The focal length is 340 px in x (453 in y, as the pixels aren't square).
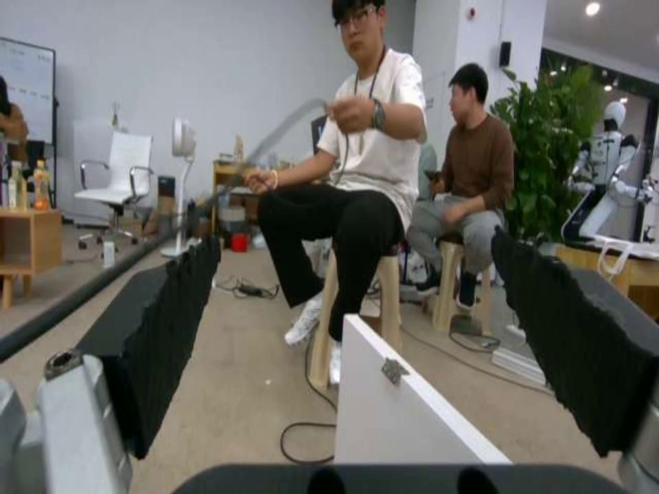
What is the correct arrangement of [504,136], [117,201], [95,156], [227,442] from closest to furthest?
[227,442] < [504,136] < [117,201] < [95,156]

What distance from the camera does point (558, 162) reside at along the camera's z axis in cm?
377.2

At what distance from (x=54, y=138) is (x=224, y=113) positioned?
2.139 m

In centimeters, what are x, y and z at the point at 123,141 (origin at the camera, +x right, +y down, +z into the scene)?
(-232.5, -86.2, 369.4)

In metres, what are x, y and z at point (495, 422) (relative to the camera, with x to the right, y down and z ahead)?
(0.616, 0.507, 1.258)

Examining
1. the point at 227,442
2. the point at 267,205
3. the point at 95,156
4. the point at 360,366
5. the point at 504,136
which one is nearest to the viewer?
the point at 360,366

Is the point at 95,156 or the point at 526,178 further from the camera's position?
the point at 95,156

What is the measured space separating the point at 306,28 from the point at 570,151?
3.778 meters

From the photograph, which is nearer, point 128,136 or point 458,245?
point 458,245

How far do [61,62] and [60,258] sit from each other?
3.495m

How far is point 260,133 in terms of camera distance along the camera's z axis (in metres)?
4.974

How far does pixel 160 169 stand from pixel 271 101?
5.786 feet

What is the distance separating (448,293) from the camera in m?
2.175

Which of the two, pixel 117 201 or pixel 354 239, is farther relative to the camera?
pixel 117 201

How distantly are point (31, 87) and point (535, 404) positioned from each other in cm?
569.4

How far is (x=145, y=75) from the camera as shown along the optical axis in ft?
15.100

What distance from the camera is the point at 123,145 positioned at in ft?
12.043

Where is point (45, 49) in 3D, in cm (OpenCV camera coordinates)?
(-359.0, -182.7, 414.9)

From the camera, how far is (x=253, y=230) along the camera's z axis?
436.3 cm

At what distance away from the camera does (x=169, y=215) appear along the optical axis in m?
4.385

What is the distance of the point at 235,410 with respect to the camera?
116.7 cm

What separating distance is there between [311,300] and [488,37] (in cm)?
386.9

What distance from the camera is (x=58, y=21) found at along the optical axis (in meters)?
4.267
